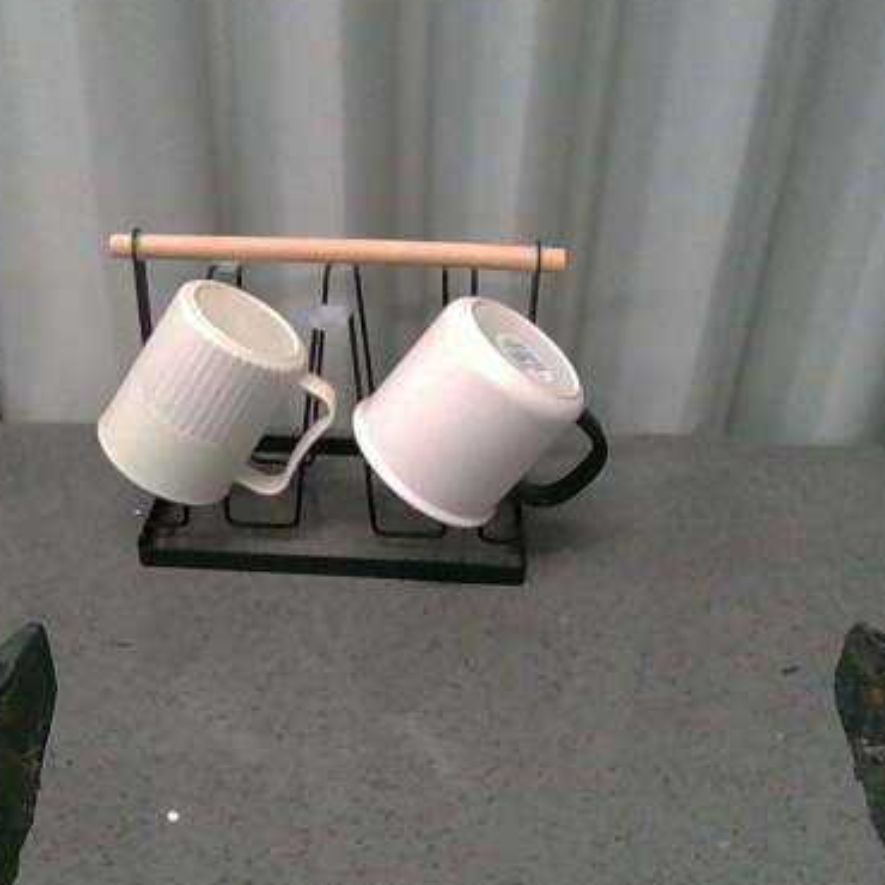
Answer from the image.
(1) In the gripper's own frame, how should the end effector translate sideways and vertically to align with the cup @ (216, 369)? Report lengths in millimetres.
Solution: 74 to the left and 138 down
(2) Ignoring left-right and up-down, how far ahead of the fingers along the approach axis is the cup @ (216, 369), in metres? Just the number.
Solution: 0.347
